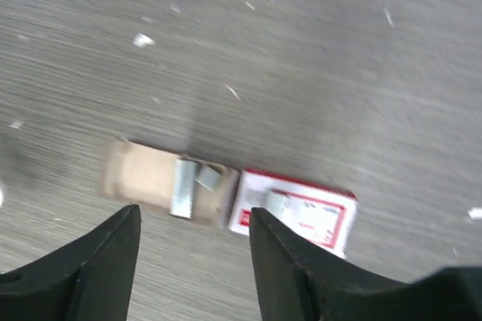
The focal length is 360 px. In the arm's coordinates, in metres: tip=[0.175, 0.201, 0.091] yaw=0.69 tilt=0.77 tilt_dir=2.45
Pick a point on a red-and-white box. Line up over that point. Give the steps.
Red-and-white box: pixel (321, 213)
Going straight down, the gripper lands at: (217, 186)
Error right in the picture ≈ 0.062 m
Error up in the picture ≈ -0.013 m
Picture right, in the arm's axes = (cos(yaw), sin(yaw)) = (cos(0.69), sin(0.69)) = (0.771, 0.637)
Picture up, in the arm's axes = (-sin(yaw), cos(yaw)) = (-0.637, 0.771)
Move = error right × picture right + error up × picture up = 0.062 × (0.771, 0.637) + (-0.013) × (-0.637, 0.771) = (0.056, 0.029) m
Goal = tip + move = (0.175, 0.201) + (0.056, 0.029) = (0.231, 0.230) m
Distance to move = √(0.056² + 0.029²) = 0.063 m
Lined up already (within 0.02 m)? 0.063 ≥ 0.02, so no
